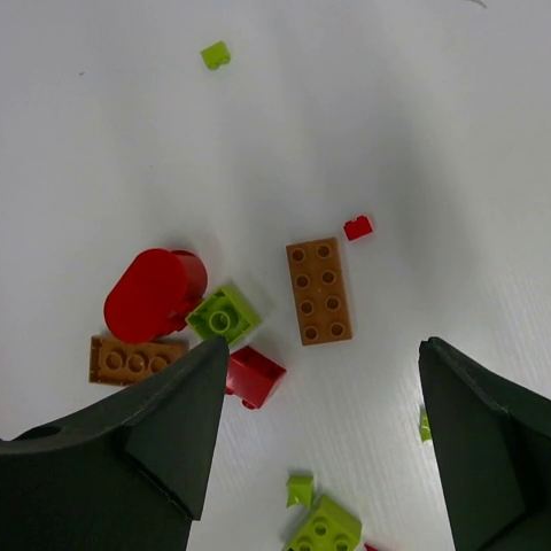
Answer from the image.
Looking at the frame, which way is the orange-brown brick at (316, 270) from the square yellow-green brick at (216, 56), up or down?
down

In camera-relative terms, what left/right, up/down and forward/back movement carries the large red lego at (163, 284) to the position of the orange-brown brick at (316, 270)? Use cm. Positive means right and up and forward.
(9.0, 0.8, 0.9)

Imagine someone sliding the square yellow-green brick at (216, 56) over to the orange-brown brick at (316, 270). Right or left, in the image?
right

